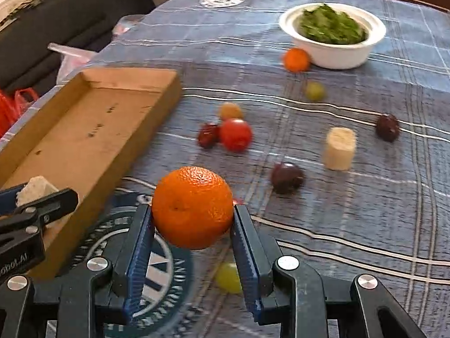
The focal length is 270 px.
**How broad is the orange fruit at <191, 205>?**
3.4 cm

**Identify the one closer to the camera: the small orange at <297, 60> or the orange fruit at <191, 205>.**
the orange fruit

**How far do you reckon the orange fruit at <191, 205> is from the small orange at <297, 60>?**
28.1 cm

